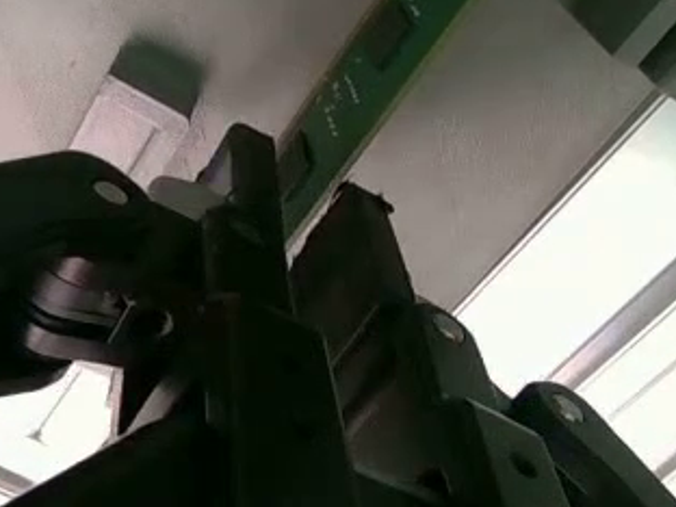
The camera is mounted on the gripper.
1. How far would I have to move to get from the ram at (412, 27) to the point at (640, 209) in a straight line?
Approx. 7.7 centimetres
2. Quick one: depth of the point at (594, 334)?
Approx. 21.0 centimetres
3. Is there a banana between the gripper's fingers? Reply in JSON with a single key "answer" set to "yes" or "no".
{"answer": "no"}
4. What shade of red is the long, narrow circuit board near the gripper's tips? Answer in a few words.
It's green, not red.
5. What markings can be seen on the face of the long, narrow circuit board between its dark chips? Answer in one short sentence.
It has small whitish specks and dashes.
